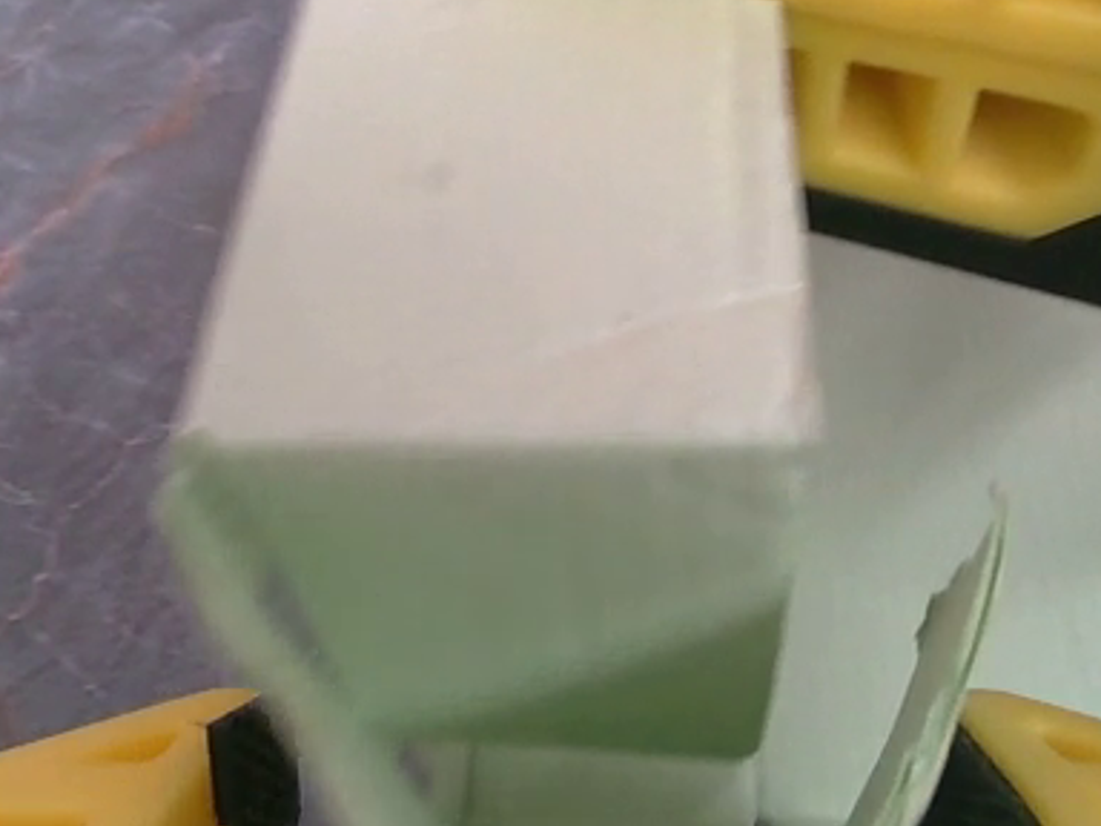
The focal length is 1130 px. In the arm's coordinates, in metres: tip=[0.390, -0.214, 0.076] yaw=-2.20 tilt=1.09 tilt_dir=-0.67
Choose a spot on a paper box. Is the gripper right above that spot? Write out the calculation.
Paper box: at (520, 322)
Where the gripper would land: (605, 741)
Offset right in the image ≈ -0.007 m
Offset up in the image ≈ 0.013 m
Image right, in the arm's axes = (cos(yaw), sin(yaw)) = (cos(-2.20), sin(-2.20)) = (-0.589, -0.808)
Image up, in the arm's axes = (-sin(yaw), cos(yaw)) = (0.808, -0.589)
Move = offset right × image right + offset up × image up = -0.007 × (-0.589, -0.808) + 0.013 × (0.808, -0.589) = (0.015, -0.002) m
Goal = tip + move = (0.390, -0.214) + (0.015, -0.002) = (0.405, -0.216) m
Length of the move = √(0.015² + (-0.002)²) = 0.015 m
Lined up (within 0.02 m)? 0.015 < 0.02, so yes
